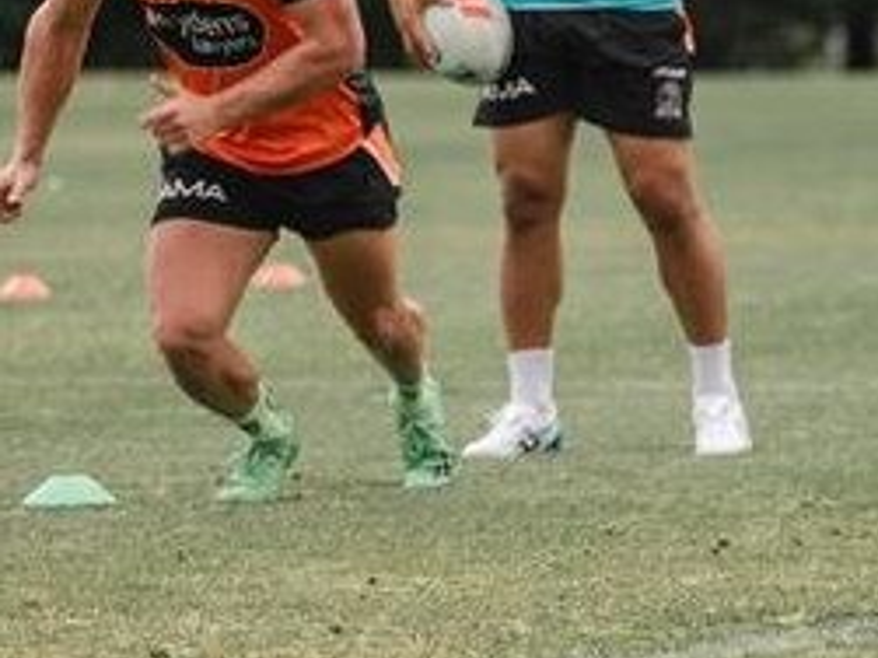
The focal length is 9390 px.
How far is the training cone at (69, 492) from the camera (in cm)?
1965.6
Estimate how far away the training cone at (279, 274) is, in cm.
3375.0
